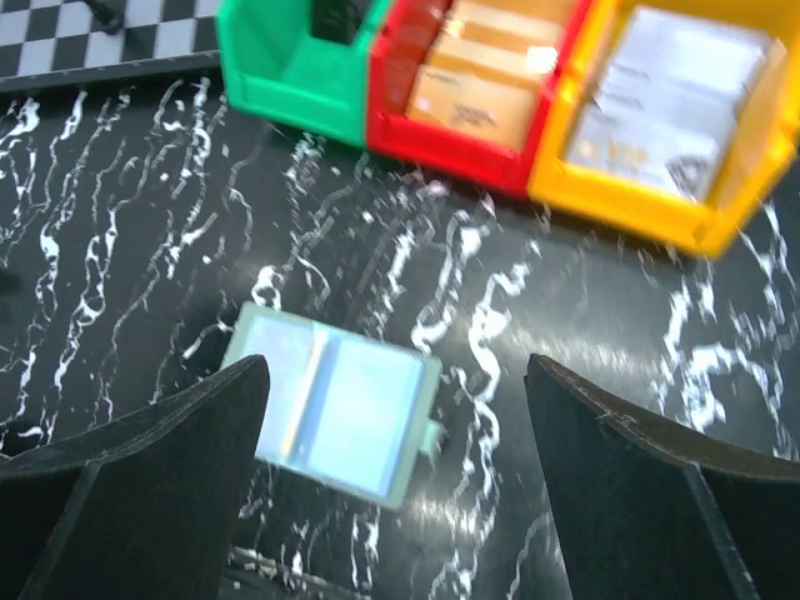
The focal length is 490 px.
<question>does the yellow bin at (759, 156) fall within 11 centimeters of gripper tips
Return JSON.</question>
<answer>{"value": false}</answer>
